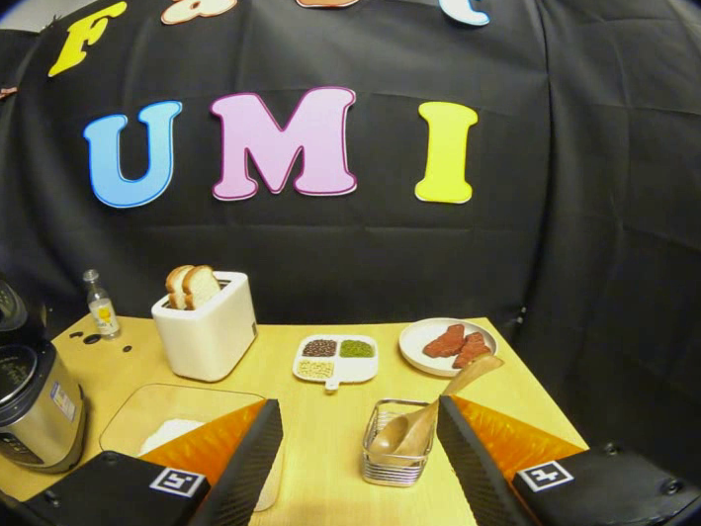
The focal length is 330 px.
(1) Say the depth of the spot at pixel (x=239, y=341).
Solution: Approximately 59.1 cm.
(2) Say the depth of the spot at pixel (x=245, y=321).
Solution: Approximately 62.5 cm.
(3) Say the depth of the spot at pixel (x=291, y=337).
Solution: Approximately 68.1 cm.
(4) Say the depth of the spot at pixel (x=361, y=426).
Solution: Approximately 41.7 cm.
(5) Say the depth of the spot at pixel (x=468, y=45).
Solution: Approximately 66.9 cm.
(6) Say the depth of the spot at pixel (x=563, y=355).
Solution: Approximately 77.7 cm.
